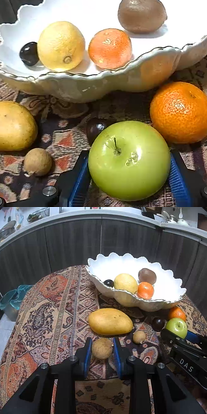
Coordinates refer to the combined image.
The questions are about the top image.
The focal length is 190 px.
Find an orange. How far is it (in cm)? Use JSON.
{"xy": [182, 111], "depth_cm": 11.7}
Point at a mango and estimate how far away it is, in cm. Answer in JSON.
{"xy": [4, 125], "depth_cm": 13.6}
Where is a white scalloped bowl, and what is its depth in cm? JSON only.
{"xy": [77, 83], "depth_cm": 11.4}
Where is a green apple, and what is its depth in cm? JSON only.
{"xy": [128, 160], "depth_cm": 9.4}
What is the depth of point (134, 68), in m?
0.111
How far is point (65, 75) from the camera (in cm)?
10.4
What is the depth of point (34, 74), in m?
0.197
